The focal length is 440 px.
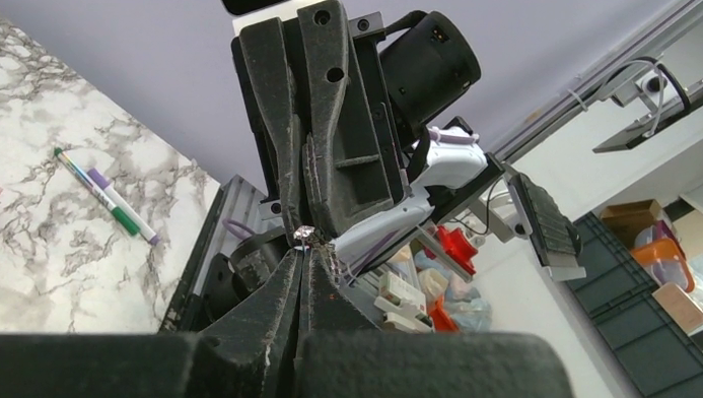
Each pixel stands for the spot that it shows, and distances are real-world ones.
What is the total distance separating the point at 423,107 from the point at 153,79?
0.56 metres

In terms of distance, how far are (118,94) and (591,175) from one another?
271.6cm

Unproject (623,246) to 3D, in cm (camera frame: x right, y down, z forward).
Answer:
(147.8, 25.8, 246.4)

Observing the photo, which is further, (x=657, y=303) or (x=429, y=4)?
(x=657, y=303)

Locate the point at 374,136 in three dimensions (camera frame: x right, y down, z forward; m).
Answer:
(0.011, -0.030, 0.213)

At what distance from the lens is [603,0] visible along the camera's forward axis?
26.55 inches

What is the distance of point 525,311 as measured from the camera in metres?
2.64

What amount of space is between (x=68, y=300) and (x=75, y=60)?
0.44 metres

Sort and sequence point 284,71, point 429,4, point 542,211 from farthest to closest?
point 542,211 → point 429,4 → point 284,71

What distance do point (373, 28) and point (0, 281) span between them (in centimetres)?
40.0

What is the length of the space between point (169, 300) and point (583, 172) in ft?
9.03

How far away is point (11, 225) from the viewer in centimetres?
41.8

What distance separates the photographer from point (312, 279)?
111 millimetres

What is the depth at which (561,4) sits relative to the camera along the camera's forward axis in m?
0.67

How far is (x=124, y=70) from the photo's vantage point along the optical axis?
68.6 centimetres

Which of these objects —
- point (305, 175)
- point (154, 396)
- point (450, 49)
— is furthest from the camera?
point (450, 49)

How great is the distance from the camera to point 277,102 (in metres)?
0.19

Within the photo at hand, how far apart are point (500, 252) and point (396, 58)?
115.37 inches

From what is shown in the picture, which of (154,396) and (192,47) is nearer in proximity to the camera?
(154,396)

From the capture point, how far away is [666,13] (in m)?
0.67

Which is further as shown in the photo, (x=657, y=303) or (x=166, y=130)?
(x=657, y=303)

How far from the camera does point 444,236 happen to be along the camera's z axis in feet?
4.96

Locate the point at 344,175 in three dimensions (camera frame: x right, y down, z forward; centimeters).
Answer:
(-0.4, -1.1, 20.0)
